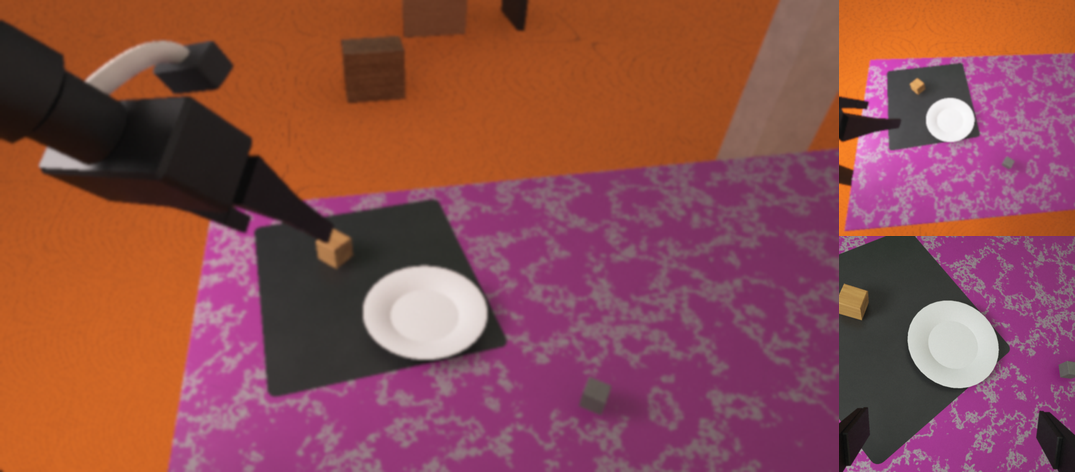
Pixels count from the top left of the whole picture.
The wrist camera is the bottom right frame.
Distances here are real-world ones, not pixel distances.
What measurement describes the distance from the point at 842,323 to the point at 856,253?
13.5cm

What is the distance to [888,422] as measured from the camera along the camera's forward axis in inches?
13.24

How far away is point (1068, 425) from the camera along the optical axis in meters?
0.42

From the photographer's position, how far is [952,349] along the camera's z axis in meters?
0.40

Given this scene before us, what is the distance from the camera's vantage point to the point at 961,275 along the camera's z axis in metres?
0.46

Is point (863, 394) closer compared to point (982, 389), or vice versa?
point (863, 394)

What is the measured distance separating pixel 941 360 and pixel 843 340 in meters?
0.15

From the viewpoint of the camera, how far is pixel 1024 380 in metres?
0.42

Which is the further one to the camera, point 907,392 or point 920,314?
point 920,314

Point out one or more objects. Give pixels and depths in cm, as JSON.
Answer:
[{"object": "block", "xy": [852, 301], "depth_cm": 34.6}, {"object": "plate", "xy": [953, 344], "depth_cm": 40.2}]

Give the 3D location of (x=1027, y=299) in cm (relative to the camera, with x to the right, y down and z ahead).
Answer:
(14.4, -11.1, 49.1)

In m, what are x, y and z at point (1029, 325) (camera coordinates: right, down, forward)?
(0.141, -0.055, 0.469)

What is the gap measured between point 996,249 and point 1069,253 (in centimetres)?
20.2

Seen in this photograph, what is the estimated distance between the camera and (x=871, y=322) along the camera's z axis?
37.9 cm

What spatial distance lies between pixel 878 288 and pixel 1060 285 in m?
0.39

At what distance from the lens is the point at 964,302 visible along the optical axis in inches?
17.44

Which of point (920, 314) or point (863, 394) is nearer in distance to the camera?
point (863, 394)

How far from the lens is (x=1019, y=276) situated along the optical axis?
507 mm
